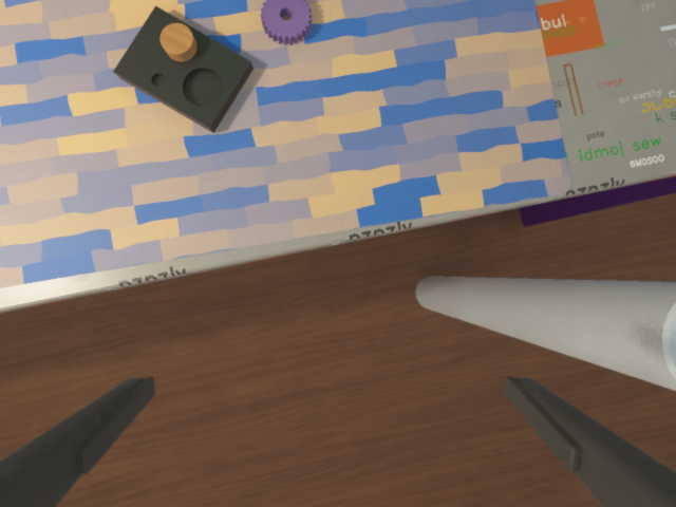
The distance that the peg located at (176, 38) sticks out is 10 millimeters.
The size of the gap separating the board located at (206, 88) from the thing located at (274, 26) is 28 millimeters.
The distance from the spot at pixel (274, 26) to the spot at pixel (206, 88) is 70 millimeters.
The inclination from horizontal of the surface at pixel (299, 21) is 0°.
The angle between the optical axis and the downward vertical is 4°.
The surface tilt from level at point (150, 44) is 0°.
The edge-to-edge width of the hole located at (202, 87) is 30 millimeters.
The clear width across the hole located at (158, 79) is 10 millimeters.
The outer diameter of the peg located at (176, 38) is 23 millimeters.
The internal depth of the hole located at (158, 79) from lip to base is 3 millimeters.
